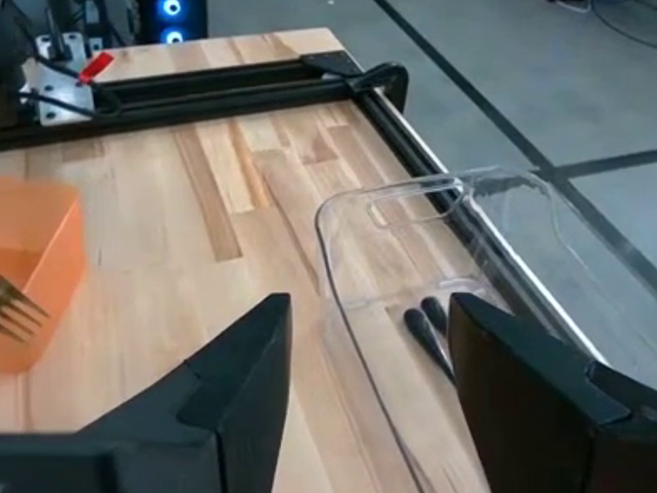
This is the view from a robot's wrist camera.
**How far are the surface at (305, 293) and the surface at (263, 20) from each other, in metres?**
2.54 m

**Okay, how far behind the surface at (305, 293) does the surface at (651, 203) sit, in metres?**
1.45 m

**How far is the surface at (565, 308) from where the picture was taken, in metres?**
0.43 m

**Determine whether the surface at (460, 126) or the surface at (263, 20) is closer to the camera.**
The surface at (460, 126)

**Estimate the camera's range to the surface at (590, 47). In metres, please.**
2.68 m

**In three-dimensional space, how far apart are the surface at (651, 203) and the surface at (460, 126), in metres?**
0.73 m

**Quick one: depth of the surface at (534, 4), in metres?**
3.01 m

